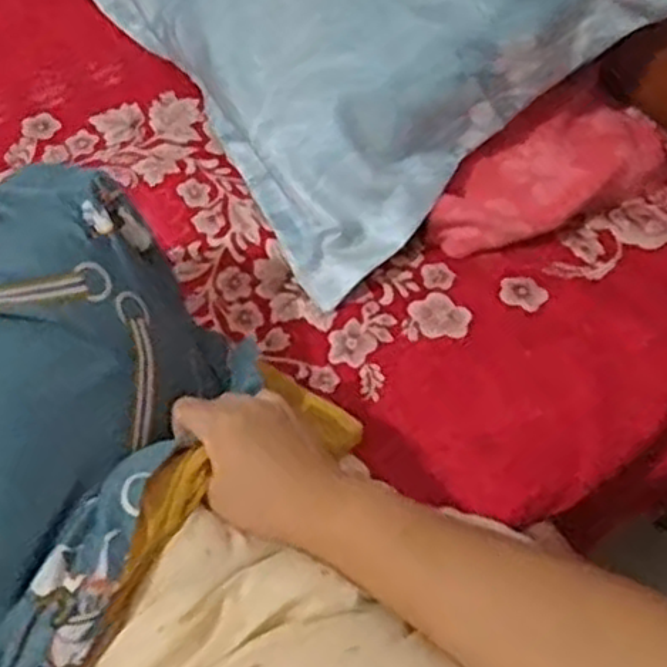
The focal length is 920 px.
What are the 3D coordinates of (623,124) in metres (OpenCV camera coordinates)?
(0.291, -0.214, 0.942)

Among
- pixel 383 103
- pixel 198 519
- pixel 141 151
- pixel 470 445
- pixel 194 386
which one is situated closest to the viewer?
pixel 198 519

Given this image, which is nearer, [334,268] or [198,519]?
[198,519]

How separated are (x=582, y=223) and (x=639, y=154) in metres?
0.099

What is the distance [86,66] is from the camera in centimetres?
99.5

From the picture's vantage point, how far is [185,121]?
96.7 cm

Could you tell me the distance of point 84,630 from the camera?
483 millimetres

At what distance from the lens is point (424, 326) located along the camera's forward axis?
841 millimetres

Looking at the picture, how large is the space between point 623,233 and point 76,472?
59.7 cm

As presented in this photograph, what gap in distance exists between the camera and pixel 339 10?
0.834 metres

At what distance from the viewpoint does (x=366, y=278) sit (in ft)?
2.796

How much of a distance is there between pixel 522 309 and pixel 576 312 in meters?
0.048

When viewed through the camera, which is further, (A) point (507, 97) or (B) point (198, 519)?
(A) point (507, 97)

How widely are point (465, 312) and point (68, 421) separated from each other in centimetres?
41.3

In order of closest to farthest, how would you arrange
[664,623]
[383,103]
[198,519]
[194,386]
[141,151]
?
[664,623] → [198,519] → [194,386] → [383,103] → [141,151]

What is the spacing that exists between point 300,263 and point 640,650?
18.94 inches

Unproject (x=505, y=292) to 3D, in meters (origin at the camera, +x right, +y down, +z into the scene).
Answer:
(0.156, -0.041, 0.862)

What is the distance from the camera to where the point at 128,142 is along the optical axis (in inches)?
37.22

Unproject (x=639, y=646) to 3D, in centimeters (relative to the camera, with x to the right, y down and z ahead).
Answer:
(13.6, 13.9, 45.1)

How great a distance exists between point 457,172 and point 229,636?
550 mm

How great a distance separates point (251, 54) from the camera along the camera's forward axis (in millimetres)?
878

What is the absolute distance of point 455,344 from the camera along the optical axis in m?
0.833

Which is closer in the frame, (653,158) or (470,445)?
(470,445)
